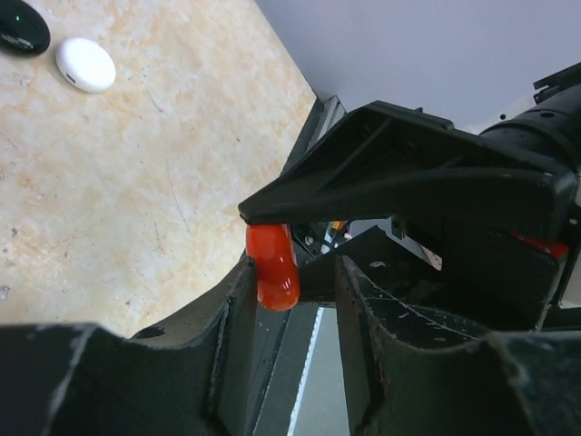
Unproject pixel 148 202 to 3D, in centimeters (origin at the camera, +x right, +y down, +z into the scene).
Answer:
(-14.5, -1.6, 35.0)

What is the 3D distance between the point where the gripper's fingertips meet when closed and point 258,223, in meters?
0.025

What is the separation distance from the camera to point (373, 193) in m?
0.137

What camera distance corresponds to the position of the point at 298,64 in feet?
2.442

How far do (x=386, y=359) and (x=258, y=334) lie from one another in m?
0.380

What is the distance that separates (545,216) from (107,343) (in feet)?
0.393

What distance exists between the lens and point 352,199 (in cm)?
14.1

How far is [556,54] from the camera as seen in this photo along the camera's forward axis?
61.4cm

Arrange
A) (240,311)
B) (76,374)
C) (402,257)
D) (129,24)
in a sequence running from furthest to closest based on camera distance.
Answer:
(129,24) > (402,257) > (240,311) > (76,374)

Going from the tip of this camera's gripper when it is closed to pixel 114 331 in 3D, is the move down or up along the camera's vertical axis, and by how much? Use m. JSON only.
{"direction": "down", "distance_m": 0.075}

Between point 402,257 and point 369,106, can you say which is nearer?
point 369,106

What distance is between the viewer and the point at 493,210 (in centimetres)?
11.8

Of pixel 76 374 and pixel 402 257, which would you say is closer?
pixel 76 374

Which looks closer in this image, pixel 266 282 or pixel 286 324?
pixel 266 282

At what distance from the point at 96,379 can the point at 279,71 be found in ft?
2.120

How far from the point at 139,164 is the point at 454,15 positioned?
1.928 ft

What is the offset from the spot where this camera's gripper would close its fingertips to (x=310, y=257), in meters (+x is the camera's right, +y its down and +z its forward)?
(0.023, 0.040, 0.390)

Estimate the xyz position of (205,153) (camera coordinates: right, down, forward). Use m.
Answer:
(-0.108, -0.079, 0.429)

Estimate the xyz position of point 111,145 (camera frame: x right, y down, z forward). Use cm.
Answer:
(-17.4, -6.9, 33.4)

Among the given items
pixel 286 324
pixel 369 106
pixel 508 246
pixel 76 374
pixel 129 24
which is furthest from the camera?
pixel 286 324

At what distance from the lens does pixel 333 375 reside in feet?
1.685

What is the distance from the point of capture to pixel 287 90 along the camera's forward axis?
2.062 feet

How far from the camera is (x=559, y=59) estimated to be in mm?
618

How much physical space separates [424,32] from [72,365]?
0.752 metres

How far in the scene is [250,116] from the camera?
1.707 ft

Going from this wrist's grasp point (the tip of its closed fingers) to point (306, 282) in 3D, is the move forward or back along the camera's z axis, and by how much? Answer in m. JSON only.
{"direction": "forward", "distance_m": 0.042}

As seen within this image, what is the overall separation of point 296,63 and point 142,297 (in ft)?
1.956
